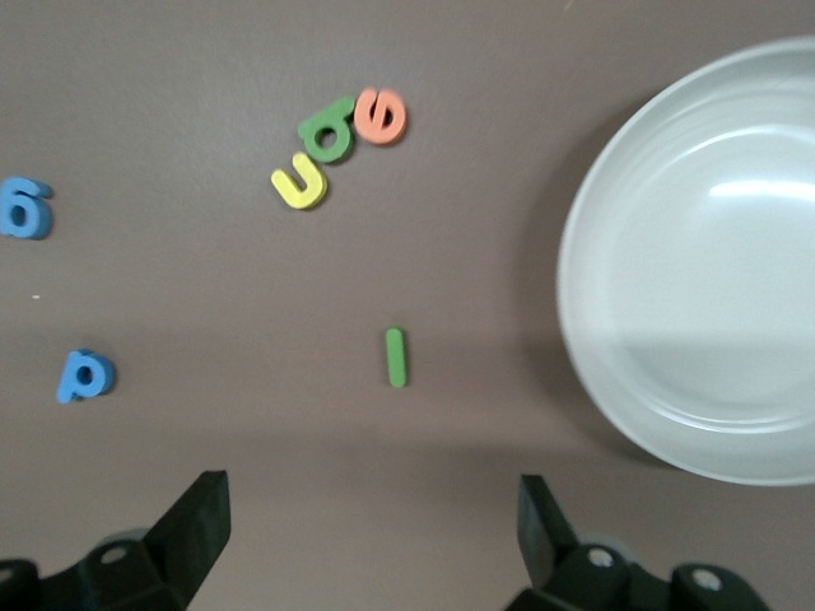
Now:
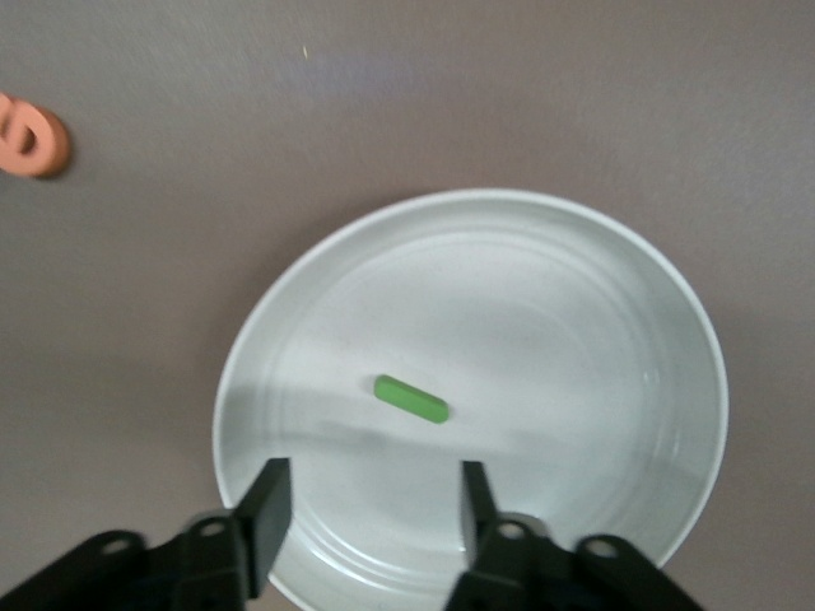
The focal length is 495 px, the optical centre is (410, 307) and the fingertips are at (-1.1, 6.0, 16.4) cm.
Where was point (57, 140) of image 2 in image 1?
[404, 110]
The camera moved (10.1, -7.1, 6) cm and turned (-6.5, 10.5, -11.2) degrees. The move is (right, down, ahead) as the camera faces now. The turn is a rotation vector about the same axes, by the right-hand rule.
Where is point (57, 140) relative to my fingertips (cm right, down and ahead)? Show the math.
In image 1: (404, 110)
Lens distortion: small
Corrected for the turn = (404, 110) rotated by (6.5, -10.5, 11.2) degrees = (357, 32)
Shift in x = 357 - 57 = 300 px
Pixels from centre = 357 - 410 = -53 px
Depth = (focal length * move right - pixels from centre * move ahead) / shift = (495 * 10.1 - (-53) * 6) / 300 = (4999.5 - (-318)) / 300 = 5317.5 / 300 = 17.7 cm
Right of the camera: about -12.8 cm
Down from the camera: about -6.1 cm
Offset = (right, down, depth) - fingertips = (-12.8, -6.1, 17.7) - (-1.1, 6.0, 16.4) = (-11.7, -12.1, 1.3) cm
Is that point where the fingertips would close? no
